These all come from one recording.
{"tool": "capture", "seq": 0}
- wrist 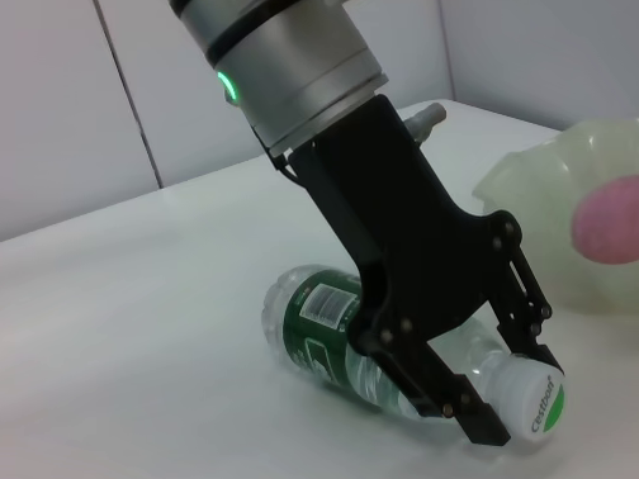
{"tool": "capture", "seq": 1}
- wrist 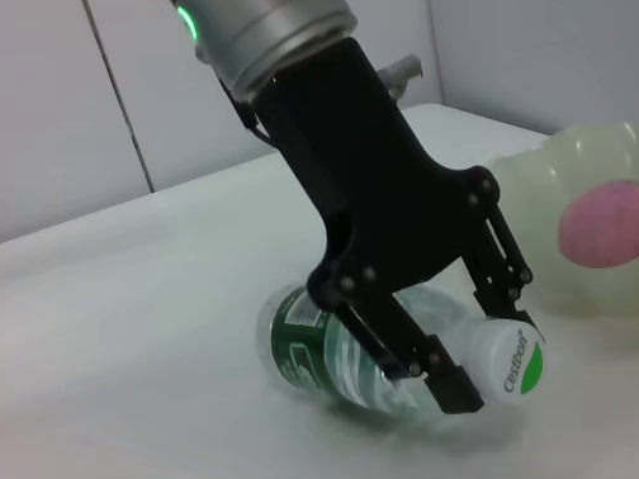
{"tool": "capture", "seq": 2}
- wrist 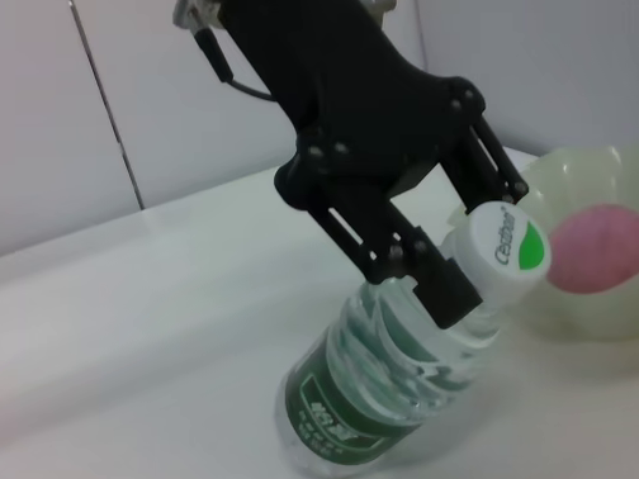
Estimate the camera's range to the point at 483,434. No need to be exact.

0.38 m

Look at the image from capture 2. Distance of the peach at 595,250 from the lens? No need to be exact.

0.42 m

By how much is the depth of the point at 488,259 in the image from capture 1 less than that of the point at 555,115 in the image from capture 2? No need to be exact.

0.39 m

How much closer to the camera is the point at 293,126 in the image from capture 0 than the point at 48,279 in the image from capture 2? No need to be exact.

0.42 m

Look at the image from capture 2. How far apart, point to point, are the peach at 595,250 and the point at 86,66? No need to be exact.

0.56 m

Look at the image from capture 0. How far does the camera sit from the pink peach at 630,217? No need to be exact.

0.41 m

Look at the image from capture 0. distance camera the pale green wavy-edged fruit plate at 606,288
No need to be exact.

0.41 m

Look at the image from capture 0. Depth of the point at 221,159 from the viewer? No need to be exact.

0.87 m

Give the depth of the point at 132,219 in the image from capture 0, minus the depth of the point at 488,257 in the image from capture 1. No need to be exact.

0.46 m

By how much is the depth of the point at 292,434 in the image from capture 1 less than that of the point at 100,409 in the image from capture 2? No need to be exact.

0.08 m

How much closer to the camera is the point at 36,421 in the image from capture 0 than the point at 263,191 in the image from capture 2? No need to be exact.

0.34 m

